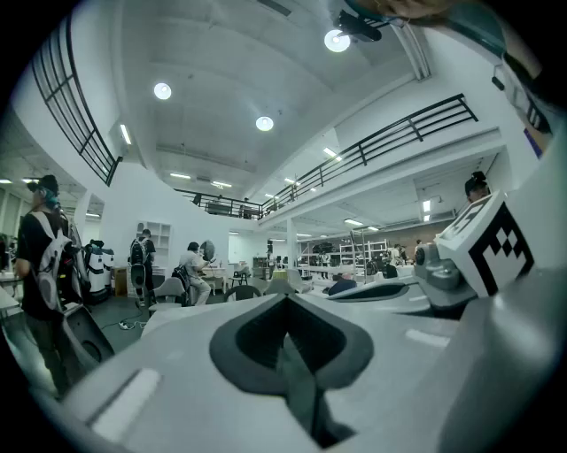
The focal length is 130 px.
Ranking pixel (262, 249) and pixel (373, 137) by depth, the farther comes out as pixel (262, 249).
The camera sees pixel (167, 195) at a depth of 2.93 m.
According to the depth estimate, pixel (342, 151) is 2.85 m from the camera.
